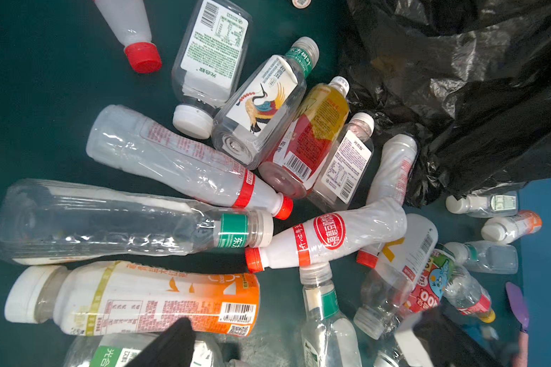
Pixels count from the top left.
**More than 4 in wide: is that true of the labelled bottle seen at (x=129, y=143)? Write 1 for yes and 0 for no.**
0

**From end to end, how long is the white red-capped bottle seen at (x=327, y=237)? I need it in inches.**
I'd say 8.0 in.

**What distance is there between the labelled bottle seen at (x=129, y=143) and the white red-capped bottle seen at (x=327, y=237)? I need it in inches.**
They're about 8.4 in apart.

